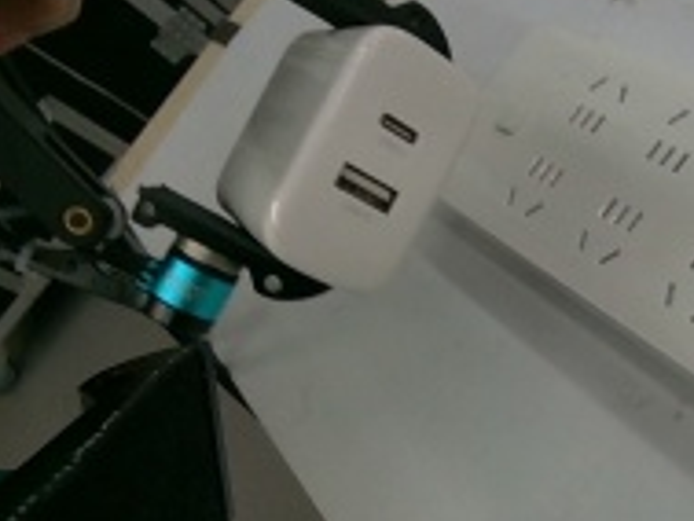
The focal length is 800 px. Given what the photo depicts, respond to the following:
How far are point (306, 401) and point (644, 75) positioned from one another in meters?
0.201

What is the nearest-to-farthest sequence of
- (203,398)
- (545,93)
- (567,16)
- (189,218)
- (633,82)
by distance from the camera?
(203,398)
(189,218)
(633,82)
(545,93)
(567,16)

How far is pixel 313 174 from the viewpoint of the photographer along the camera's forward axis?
14.7 centimetres

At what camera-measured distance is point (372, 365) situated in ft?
1.143

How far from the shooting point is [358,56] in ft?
0.478

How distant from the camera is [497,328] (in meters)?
0.310

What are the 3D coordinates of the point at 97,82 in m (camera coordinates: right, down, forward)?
(-0.575, -0.418, 2.091)

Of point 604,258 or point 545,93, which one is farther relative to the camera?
point 545,93

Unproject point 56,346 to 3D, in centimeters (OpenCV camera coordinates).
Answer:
(-89.1, 28.0, 272.9)

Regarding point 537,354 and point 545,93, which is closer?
point 537,354

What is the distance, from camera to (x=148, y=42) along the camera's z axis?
2156 millimetres

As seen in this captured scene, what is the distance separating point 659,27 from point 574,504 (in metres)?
0.204

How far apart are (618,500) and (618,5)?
224mm

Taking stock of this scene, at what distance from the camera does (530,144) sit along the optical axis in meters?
0.304

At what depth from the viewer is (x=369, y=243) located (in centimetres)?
15.2

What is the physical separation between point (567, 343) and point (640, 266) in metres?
0.051

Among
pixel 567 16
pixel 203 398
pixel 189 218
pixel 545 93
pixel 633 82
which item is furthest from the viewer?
pixel 567 16

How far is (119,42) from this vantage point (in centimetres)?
211.4

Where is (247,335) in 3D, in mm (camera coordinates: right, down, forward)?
(-48, 39, 421)

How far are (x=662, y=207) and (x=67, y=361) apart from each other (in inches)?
101.87

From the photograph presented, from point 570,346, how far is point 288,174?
16.8cm

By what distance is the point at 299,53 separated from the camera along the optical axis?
0.173 metres

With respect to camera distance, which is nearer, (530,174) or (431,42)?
(431,42)
